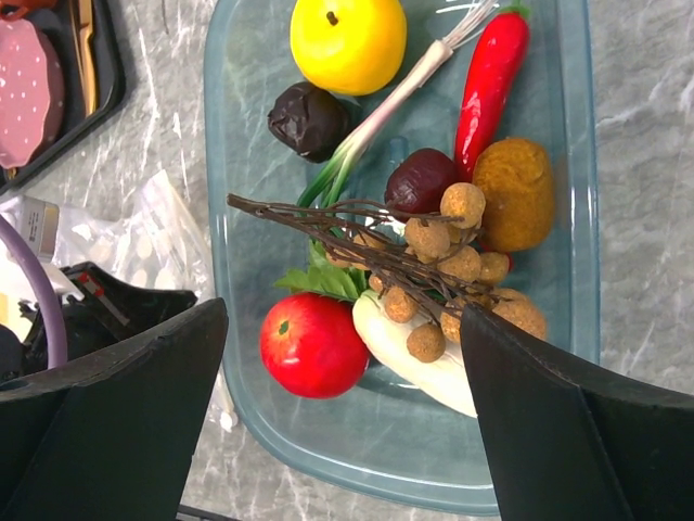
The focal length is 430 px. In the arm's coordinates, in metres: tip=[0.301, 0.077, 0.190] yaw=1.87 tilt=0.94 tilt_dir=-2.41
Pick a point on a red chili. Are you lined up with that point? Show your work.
Red chili: pixel (502, 46)
Spot straight below the gripper: (433, 284)
Offset right in the image ~ 0.022 m
Offset up in the image ~ 0.141 m
Image right, in the arm's axes = (cos(yaw), sin(yaw)) = (cos(1.87), sin(1.87)) = (-0.295, 0.956)
Image up, in the arm's axes = (-sin(yaw), cos(yaw)) = (-0.956, -0.295)
Move = offset right * image right + offset up * image up = 0.022 * (-0.295, 0.956) + 0.141 * (-0.956, -0.295) = (-0.141, -0.021) m
Target = tip + move = (0.301, 0.077) + (-0.141, -0.021) = (0.160, 0.056) m
Length of the move = sqrt((-0.141)**2 + (-0.021)**2) = 0.143 m
Lined up (within 0.02 m)? 0.143 >= 0.02, so no
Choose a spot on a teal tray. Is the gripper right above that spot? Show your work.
Teal tray: pixel (384, 442)
Spot straight below the gripper: (433, 284)
Offset right in the image ~ -0.076 m
Offset up in the image ~ -0.144 m
Image right, in the arm's axes = (cos(yaw), sin(yaw)) = (cos(1.87), sin(1.87)) = (-0.295, 0.956)
Image up, in the arm's axes = (-sin(yaw), cos(yaw)) = (-0.956, -0.295)
Move = offset right * image right + offset up * image up = -0.076 * (-0.295, 0.956) + (-0.144) * (-0.956, -0.295) = (0.160, -0.030) m
Target = tip + move = (0.301, 0.077) + (0.160, -0.030) = (0.461, 0.047) m
Length of the move = sqrt(0.160**2 + (-0.030)**2) = 0.163 m
Lined up (within 0.02 m)? 0.163 >= 0.02, so no
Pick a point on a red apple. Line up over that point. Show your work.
Red apple: pixel (315, 353)
Spot straight below the gripper: (433, 284)
Offset right in the image ~ -0.089 m
Offset up in the image ~ -0.053 m
Image right, in the arm's axes = (cos(yaw), sin(yaw)) = (cos(1.87), sin(1.87)) = (-0.295, 0.956)
Image up, in the arm's axes = (-sin(yaw), cos(yaw)) = (-0.956, -0.295)
Move = offset right * image right + offset up * image up = -0.089 * (-0.295, 0.956) + (-0.053) * (-0.956, -0.295) = (0.077, -0.069) m
Target = tip + move = (0.301, 0.077) + (0.077, -0.069) = (0.378, 0.008) m
Length of the move = sqrt(0.077**2 + (-0.069)**2) = 0.103 m
Lined up before the move (within 0.02 m)? 0.103 >= 0.02, so no
